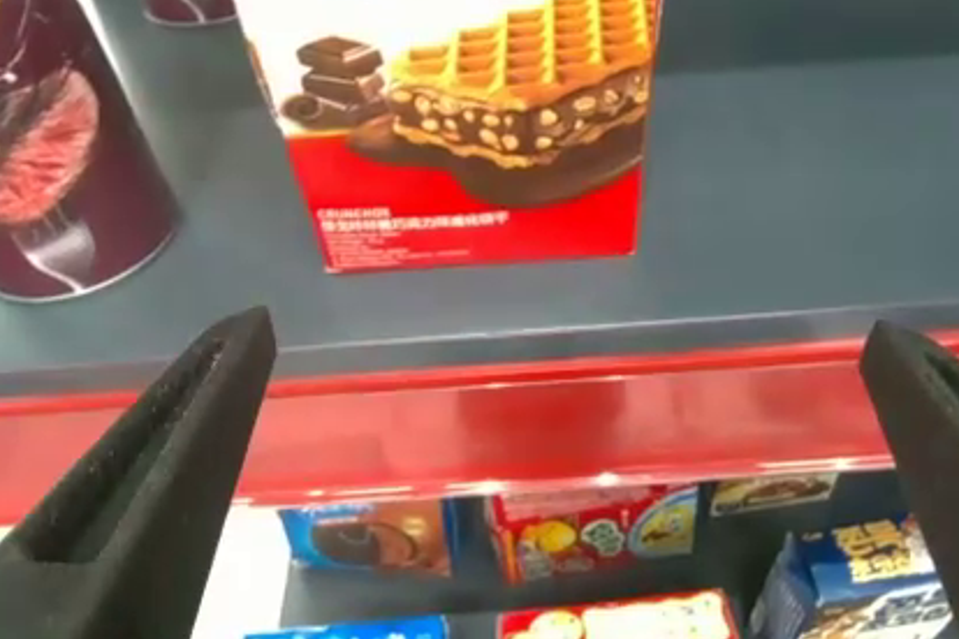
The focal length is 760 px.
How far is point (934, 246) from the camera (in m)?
0.22
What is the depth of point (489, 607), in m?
0.56
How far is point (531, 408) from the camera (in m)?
0.21
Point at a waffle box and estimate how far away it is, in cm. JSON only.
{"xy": [452, 70], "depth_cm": 18.7}
